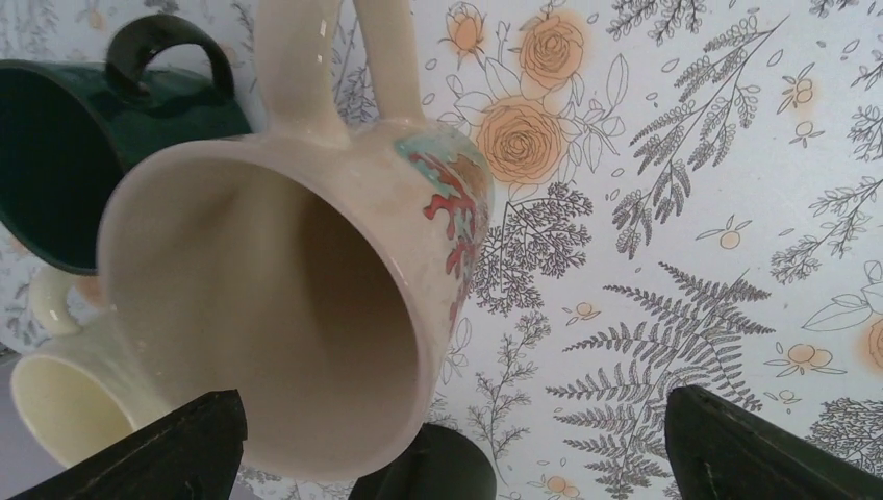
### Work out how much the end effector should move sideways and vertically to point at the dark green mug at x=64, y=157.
187 mm to the left, then 20 mm up

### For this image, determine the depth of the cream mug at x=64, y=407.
around 266 mm

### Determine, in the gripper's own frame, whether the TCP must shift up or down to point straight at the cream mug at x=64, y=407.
down

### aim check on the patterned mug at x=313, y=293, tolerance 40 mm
no

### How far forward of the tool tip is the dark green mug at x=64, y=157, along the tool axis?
around 140 mm

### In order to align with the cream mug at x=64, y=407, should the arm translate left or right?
left

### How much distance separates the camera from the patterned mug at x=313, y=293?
around 176 mm

